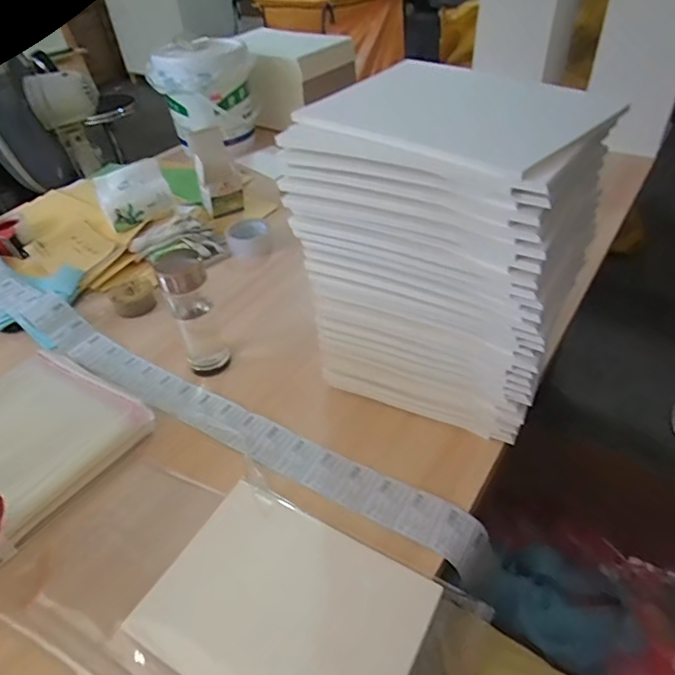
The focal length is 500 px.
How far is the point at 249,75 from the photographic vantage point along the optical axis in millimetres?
1337

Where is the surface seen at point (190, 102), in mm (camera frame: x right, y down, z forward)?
(-387, -617, 1304)

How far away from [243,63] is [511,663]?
1392mm

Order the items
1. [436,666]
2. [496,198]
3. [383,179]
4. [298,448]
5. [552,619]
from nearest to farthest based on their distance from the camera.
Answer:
[496,198] → [383,179] → [436,666] → [298,448] → [552,619]

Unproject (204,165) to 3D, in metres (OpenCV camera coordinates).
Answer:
(-0.282, -0.365, 1.056)

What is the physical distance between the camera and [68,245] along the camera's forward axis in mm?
1035

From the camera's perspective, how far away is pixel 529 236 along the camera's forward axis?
0.39 meters

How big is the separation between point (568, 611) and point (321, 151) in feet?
3.17

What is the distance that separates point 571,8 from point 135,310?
4.240ft

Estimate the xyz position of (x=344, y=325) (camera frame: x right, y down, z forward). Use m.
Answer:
(0.008, -0.014, 0.606)

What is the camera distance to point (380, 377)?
2.109 ft

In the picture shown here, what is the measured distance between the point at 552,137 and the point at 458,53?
5.936 ft

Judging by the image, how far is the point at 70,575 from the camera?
553mm

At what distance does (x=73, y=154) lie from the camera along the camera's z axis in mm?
1375

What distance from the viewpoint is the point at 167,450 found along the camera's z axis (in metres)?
0.64

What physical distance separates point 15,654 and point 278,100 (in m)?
1.33

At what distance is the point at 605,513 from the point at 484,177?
0.98 m

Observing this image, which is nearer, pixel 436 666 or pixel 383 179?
pixel 383 179

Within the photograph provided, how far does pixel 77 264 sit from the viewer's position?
1003mm

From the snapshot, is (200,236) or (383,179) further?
(200,236)

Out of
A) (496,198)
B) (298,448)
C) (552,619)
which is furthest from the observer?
(552,619)

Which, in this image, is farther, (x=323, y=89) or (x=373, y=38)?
(x=373, y=38)

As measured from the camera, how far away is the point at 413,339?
1.848ft
